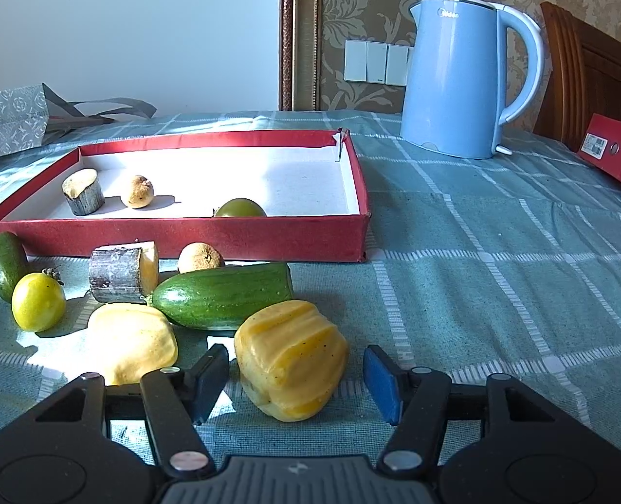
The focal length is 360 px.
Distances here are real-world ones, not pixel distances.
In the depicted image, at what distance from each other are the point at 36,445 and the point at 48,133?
65.5cm

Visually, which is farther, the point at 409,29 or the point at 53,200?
the point at 409,29

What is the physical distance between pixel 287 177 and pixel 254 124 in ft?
0.84

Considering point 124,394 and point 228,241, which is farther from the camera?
point 228,241

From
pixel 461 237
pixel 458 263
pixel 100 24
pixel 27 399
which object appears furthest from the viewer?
pixel 100 24

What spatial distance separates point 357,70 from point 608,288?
0.63m

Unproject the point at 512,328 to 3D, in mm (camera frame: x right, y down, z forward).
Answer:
(121, 44, 190)

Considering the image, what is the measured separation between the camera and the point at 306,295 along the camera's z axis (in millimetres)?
210

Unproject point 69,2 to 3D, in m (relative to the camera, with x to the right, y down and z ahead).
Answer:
(-0.573, -0.620, 0.579)

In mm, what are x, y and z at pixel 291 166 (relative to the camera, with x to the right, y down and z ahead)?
(-19, -88, 369)

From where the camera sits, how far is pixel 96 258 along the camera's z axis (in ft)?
0.59

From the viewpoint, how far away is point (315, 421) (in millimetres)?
139

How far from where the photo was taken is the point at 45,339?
0.16 metres

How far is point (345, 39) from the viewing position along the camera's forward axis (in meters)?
0.66

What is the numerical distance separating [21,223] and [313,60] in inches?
24.73

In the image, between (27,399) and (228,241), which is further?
(228,241)

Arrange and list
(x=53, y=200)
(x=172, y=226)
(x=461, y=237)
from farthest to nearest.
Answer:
(x=53, y=200), (x=461, y=237), (x=172, y=226)

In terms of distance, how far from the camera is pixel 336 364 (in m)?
0.13

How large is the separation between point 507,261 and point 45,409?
284 millimetres

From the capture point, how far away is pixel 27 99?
0.45 metres

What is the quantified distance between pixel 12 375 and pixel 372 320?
0.20 meters

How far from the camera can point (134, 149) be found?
0.37m

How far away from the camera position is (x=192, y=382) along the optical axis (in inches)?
3.74
